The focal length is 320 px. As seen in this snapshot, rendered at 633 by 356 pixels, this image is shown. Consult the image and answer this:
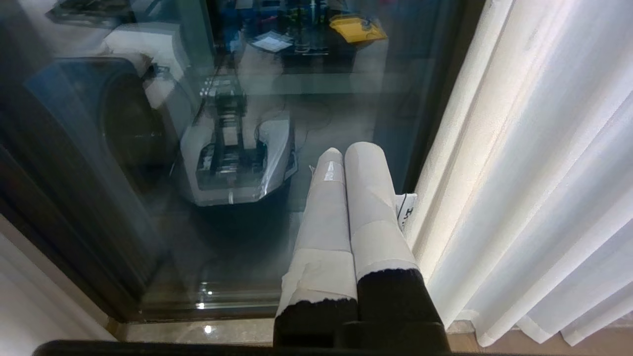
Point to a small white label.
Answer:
(407, 207)

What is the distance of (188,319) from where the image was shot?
1142mm

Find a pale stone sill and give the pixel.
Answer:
(198, 331)

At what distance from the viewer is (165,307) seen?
113.4 cm
